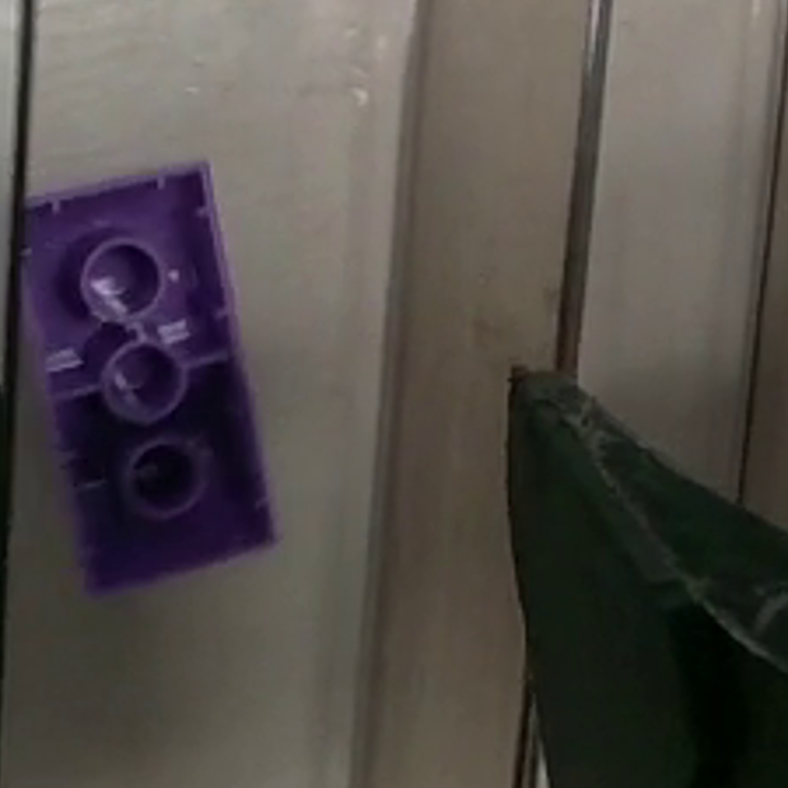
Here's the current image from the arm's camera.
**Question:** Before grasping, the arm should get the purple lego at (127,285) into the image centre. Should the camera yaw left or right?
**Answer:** left

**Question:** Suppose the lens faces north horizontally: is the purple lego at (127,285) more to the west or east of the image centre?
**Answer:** west

